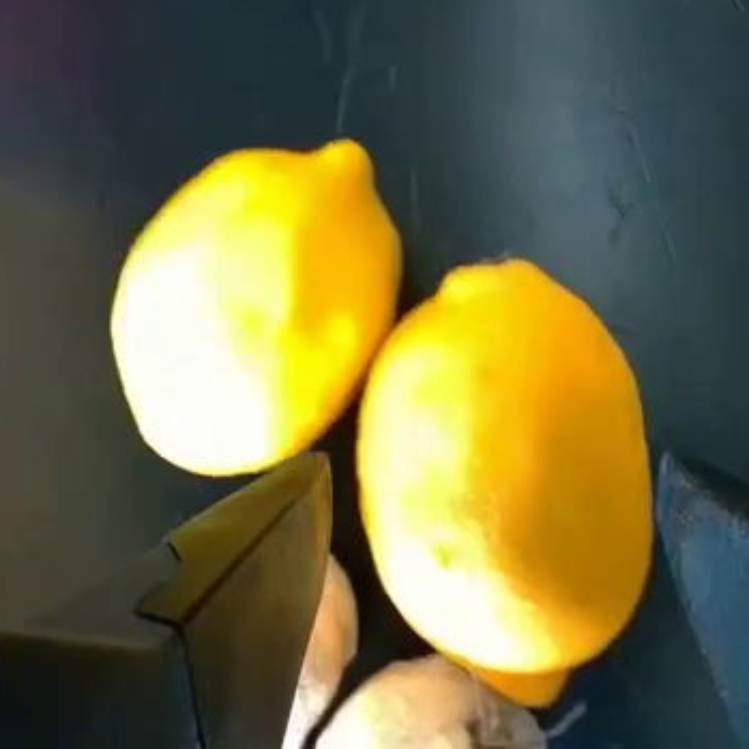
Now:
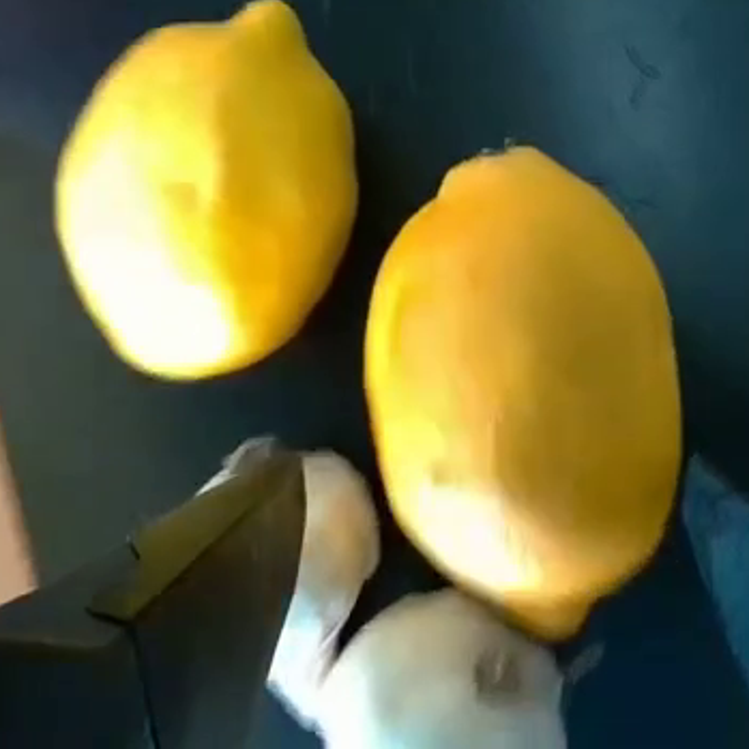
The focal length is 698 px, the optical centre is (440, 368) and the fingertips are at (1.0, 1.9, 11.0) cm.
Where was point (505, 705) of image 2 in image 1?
out of view
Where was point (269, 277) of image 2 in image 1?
[312, 391]
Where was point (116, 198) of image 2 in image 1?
[179, 307]
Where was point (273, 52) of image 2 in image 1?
[349, 190]
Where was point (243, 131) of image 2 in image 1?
[314, 260]
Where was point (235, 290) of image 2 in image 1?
[280, 401]
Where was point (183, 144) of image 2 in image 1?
[258, 266]
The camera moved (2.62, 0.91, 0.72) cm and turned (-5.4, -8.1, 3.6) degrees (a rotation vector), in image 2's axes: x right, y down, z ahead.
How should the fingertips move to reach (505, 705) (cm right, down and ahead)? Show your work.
Same point in image 1: out of view, so can't triangulate
Estimated depth ≈ 12.5 cm
Right of the camera = (x - centre x) · depth / focal length = (505 - 440) · 12.5 / 698 = 1.2 cm
Down from the camera = (y - centre y) · depth / focal length = (705 - 368) · 12.5 / 698 = 6.0 cm
Offset = (right, down, depth) - fingertips = (1.2, 6.0, 12.5) - (1.0, 1.9, 11.0) = (0.2, 4.1, 1.5) cm
Between the fingers? no
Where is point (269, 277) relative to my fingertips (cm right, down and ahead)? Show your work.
Same point in image 1: (312, 391)
Lens distortion: small
Without the rotation = (312, 391) rotated by (5.4, 8.1, -3.6) degrees = (412, 330)
Parallax in x = 412 - 269 = 143 px
Pixels from centre = 412 - 440 = -28 px
Depth = (focal length · move right - pixels from centre · move ahead) / parallax = (698 · 2.62 - (-28) · 0.72) / 143 = (1828.76 - (-20.16)) / 143 = 1848.92 / 143 = 12.9 cm
Right of the camera = (x - centre x) · depth / focal length = (269 - 440) · 12.9 / 698 = -3.2 cm
Down from the camera = (y - centre y) · depth / focal length = (277 - 368) · 12.9 / 698 = -1.7 cm
Offset = (right, down, depth) - fingertips = (-3.2, -1.7, 12.9) - (1.0, 1.9, 11.0) = (-4.2, -3.6, 1.9) cm
Between the fingers? no
